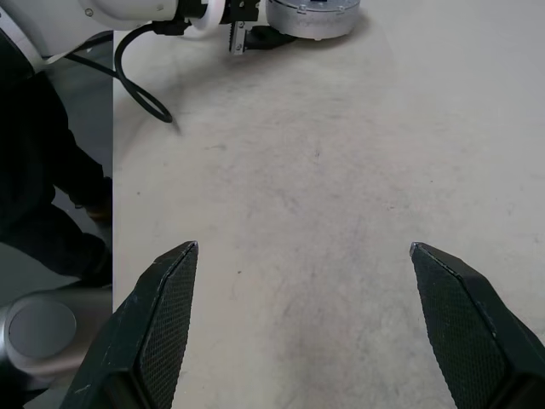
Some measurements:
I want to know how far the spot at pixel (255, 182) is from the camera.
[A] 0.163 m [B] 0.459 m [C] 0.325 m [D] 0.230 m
D

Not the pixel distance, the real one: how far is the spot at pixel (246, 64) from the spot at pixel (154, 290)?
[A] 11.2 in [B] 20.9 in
A

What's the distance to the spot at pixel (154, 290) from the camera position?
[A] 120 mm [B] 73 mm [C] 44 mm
B

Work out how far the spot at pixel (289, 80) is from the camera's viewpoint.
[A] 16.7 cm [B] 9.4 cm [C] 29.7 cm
C

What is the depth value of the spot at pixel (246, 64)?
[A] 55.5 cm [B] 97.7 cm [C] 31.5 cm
C

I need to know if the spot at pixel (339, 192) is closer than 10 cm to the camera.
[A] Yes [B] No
B

